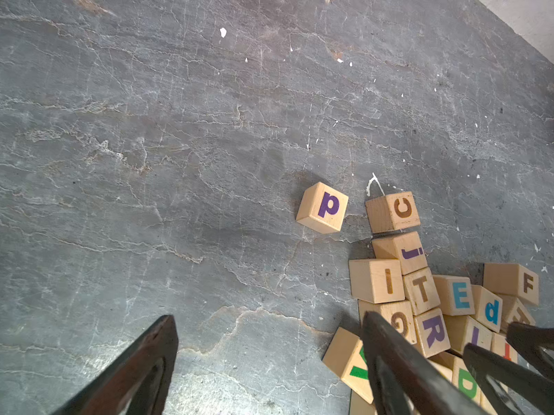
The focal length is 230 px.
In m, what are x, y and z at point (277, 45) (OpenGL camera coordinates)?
(0.000, 0.159, -0.237)

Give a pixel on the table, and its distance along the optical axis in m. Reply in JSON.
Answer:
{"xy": [153, 144], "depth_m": 0.184}

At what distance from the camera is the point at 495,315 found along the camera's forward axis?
223mm

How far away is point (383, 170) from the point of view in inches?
9.82

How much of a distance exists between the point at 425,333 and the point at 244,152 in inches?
8.06

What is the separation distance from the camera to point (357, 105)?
255 millimetres

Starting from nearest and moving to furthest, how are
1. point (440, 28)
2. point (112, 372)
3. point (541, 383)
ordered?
point (112, 372)
point (541, 383)
point (440, 28)

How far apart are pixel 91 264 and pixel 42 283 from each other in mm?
28

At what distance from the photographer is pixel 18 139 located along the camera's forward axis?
15.6 centimetres

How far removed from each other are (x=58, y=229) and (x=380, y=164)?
0.283m

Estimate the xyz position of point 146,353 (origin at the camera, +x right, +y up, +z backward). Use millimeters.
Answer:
(-43, -45, -77)

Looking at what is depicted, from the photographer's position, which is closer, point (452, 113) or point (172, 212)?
point (172, 212)

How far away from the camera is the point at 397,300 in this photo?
0.196 m

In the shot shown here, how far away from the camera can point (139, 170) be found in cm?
17.7

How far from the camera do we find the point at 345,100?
25.1cm

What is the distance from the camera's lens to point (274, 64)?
23.2cm

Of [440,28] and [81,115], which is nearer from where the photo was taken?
[81,115]

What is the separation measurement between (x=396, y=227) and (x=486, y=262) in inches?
6.04
